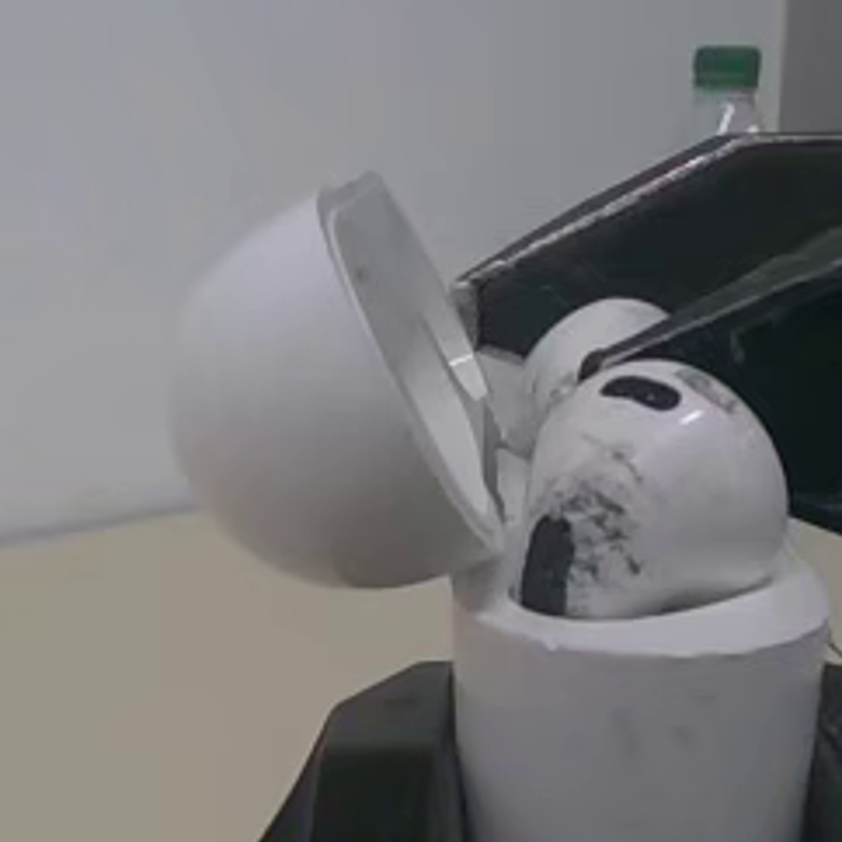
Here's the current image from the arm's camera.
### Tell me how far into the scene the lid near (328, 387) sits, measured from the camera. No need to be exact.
7 centimeters

